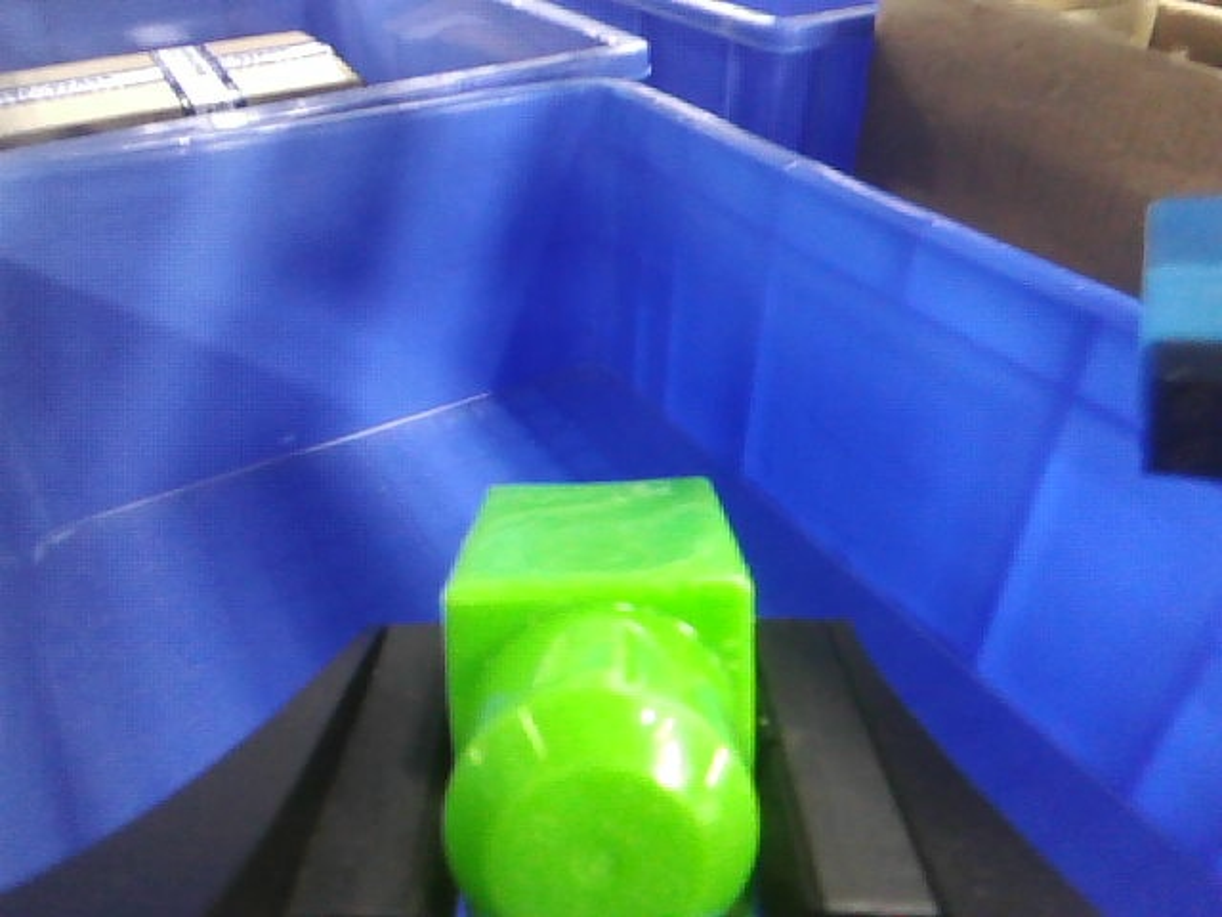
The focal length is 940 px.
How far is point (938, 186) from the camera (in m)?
0.566
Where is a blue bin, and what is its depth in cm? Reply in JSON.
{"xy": [917, 383], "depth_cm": 33.4}
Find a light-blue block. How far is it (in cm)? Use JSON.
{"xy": [1184, 335], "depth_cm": 15.5}
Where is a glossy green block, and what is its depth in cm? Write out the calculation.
Location: (596, 574)
Opposite edges: (447, 697), (755, 697)
Apparent span = 755 − 447 = 308 px
Actual span ≈ 3.0 cm
Distance from the camera = focal length × actual span / apparent span = 940 × 3.0 / 308 = 9.2 cm
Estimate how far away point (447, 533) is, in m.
0.416
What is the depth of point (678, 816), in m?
0.079
